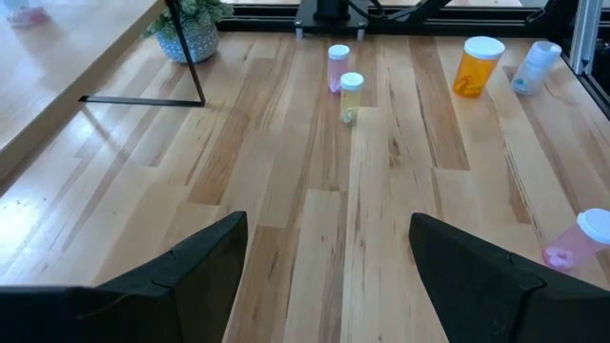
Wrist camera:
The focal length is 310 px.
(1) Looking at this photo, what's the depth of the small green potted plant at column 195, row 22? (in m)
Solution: 0.434 metres.
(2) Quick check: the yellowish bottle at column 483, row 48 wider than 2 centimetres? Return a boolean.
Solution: True
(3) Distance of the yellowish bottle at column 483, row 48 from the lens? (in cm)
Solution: 37.5 centimetres.
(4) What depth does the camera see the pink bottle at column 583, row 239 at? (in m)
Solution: 0.228 metres.
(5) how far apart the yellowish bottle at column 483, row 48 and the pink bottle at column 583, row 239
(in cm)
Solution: 25.1 centimetres.
